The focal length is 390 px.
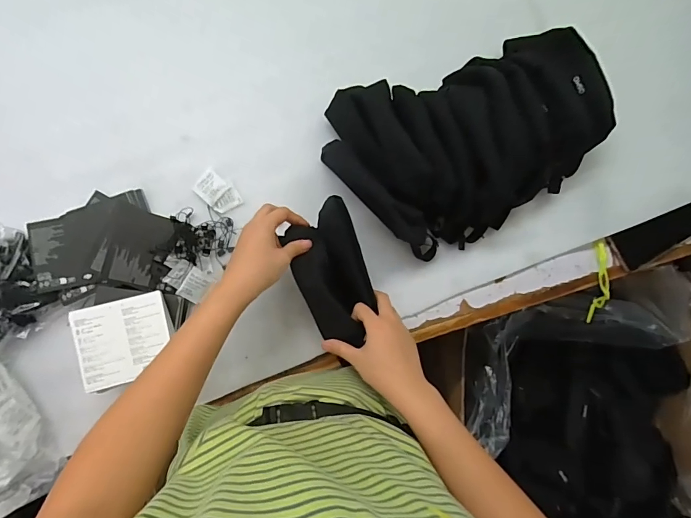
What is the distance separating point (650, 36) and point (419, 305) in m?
0.698

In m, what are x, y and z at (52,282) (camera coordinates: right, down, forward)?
(-0.365, 0.029, 0.482)

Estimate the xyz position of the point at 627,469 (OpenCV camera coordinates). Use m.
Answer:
(0.604, 0.450, 0.828)

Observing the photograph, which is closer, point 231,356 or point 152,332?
point 152,332

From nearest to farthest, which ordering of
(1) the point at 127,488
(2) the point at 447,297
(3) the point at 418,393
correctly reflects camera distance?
(1) the point at 127,488 < (3) the point at 418,393 < (2) the point at 447,297

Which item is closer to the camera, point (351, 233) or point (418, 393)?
point (418, 393)

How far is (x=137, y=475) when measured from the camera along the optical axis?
1.001ft

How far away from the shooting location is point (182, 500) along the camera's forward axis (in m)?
0.253

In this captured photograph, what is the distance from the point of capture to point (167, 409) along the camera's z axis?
33.6 centimetres

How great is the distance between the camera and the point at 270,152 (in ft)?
1.998

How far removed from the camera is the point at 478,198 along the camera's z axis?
51.8cm

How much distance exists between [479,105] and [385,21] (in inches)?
11.11

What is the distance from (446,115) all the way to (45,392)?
2.081 feet

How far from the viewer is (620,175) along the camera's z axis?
0.790 metres

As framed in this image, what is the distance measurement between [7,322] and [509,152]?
0.669 m

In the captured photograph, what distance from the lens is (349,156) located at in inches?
20.63

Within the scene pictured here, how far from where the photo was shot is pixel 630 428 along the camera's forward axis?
0.838 meters

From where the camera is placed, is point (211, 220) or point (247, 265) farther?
point (211, 220)

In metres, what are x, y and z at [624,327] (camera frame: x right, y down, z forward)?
(0.468, 0.115, 0.648)

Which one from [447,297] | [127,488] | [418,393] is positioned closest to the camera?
[127,488]

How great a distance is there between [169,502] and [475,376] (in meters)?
0.670

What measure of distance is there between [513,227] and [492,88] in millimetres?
209

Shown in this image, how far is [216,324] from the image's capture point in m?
0.382
